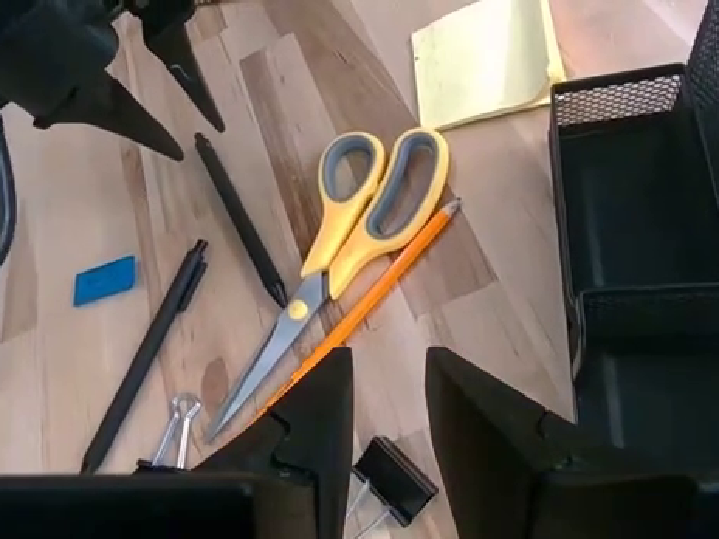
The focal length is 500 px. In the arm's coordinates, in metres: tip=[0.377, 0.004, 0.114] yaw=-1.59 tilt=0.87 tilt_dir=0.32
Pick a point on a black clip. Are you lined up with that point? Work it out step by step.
Black clip: pixel (389, 476)
Where the gripper would land if lowered straight down: (478, 437)
Offset right in the image ≈ -0.037 m
Offset up in the image ≈ -0.015 m
Image right, in the arm's axes = (cos(yaw), sin(yaw)) = (cos(-1.59), sin(-1.59)) = (-0.019, -1.000)
Image up, in the arm's axes = (-sin(yaw), cos(yaw)) = (1.000, -0.019)
Move = offset right * image right + offset up * image up = -0.037 * (-0.019, -1.000) + (-0.015) * (1.000, -0.019) = (-0.014, 0.037) m
New position = tip + move = (0.377, 0.004) + (-0.014, 0.037) = (0.363, 0.041) m
Distance to move = sqrt((-0.014)^2 + 0.037^2) = 0.040 m
Lined up (within 0.02 m)? 0.040 >= 0.02, so no
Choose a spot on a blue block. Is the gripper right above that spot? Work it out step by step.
Blue block: pixel (104, 279)
Where the gripper would land if lowered straight down: (478, 437)
Offset right in the image ≈ -0.214 m
Offset up in the image ≈ 0.101 m
Image right, in the arm's axes = (cos(yaw), sin(yaw)) = (cos(-1.59), sin(-1.59)) = (-0.019, -1.000)
Image up, in the arm's axes = (-sin(yaw), cos(yaw)) = (1.000, -0.019)
Move = offset right * image right + offset up * image up = -0.214 * (-0.019, -1.000) + 0.101 * (1.000, -0.019) = (0.105, 0.212) m
New position = tip + move = (0.377, 0.004) + (0.105, 0.212) = (0.482, 0.216) m
Distance to move = sqrt(0.105^2 + 0.212^2) = 0.237 m
Lined up (within 0.02 m)? 0.237 >= 0.02, so no
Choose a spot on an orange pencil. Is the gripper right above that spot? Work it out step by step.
Orange pencil: pixel (363, 302)
Where the gripper would land if lowered straight down: (478, 437)
Offset right in the image ≈ -0.048 m
Offset up in the image ≈ 0.064 m
Image right, in the arm's axes = (cos(yaw), sin(yaw)) = (cos(-1.59), sin(-1.59)) = (-0.019, -1.000)
Image up, in the arm's axes = (-sin(yaw), cos(yaw)) = (1.000, -0.019)
Move = offset right * image right + offset up * image up = -0.048 * (-0.019, -1.000) + 0.064 * (1.000, -0.019) = (0.065, 0.047) m
New position = tip + move = (0.377, 0.004) + (0.065, 0.047) = (0.442, 0.051) m
Distance to move = sqrt(0.065^2 + 0.047^2) = 0.080 m
Lined up (within 0.02 m)? 0.080 >= 0.02, so no
